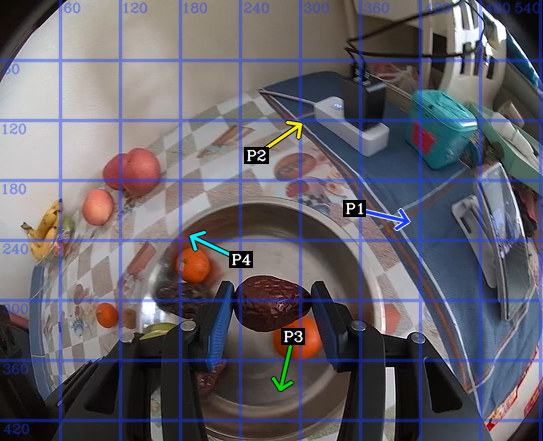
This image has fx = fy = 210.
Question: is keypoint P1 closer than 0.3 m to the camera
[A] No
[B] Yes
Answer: [B] Yes

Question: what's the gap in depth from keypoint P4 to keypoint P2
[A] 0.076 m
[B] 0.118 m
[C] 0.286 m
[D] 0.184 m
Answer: [A] 0.076 m

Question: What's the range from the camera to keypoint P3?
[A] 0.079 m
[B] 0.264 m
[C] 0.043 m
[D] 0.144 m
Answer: [D] 0.144 m

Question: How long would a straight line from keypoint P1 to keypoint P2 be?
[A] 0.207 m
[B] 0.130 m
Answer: [A] 0.207 m

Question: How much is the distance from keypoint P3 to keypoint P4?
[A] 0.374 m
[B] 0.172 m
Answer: [B] 0.172 m

